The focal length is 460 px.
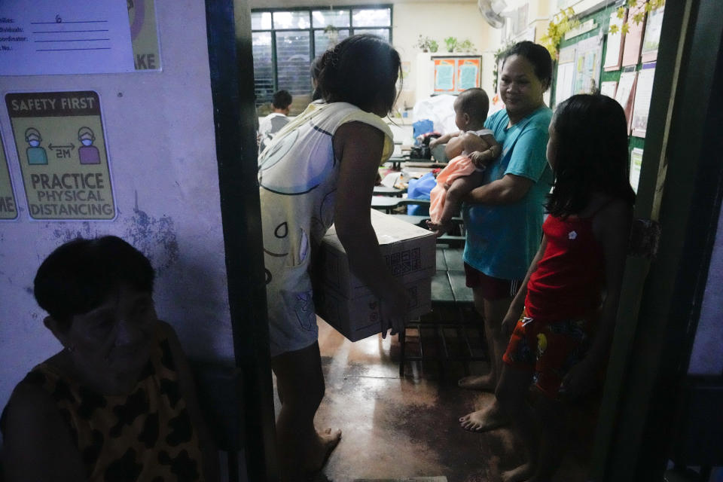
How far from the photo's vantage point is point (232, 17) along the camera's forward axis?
88 cm

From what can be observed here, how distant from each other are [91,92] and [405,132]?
7.49 m

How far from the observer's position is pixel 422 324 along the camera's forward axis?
2.83 metres

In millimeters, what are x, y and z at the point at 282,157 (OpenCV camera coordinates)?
(-207, -218, 1199)

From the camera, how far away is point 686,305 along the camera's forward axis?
1016 millimetres

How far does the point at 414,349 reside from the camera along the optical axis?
2686 millimetres

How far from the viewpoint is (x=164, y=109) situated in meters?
0.95

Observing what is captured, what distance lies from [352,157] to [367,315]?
459mm

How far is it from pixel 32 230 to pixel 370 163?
81 cm

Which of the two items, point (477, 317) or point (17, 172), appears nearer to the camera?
point (17, 172)

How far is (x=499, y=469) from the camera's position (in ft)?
5.80

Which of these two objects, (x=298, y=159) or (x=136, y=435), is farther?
(x=298, y=159)

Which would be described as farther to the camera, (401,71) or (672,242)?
(401,71)

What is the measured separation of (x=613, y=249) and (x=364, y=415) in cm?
133

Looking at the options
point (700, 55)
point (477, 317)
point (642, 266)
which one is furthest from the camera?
point (477, 317)

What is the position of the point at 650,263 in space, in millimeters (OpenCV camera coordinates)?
(693, 53, 1105)

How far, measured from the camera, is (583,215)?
4.26 ft

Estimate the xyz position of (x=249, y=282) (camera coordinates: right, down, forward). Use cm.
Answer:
(-25, 9, 103)

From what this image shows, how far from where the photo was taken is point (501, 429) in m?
1.99

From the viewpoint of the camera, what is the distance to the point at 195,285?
1.06 m

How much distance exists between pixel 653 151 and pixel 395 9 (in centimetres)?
779

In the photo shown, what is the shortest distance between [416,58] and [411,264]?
737 cm

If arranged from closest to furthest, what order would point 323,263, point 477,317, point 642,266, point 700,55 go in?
point 700,55, point 642,266, point 323,263, point 477,317
